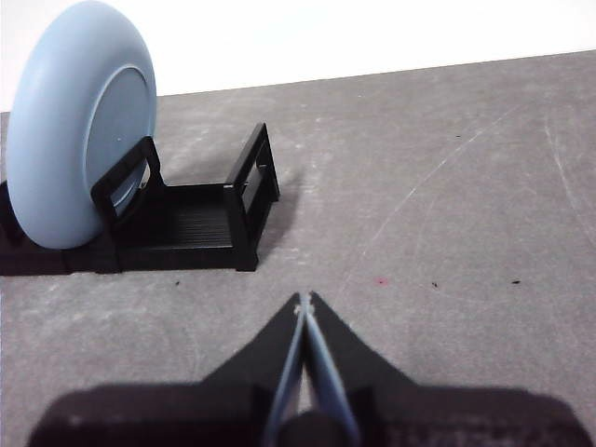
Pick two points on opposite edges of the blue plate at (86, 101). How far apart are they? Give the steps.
Physical size ≈ 17.1 cm
Opposite edges: (21, 225), (130, 23)
Apparent size = √((130 − 21)² + (225 − 23)²) = 230 px
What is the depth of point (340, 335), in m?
0.099
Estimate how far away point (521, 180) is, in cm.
39.0
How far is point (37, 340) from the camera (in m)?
0.302
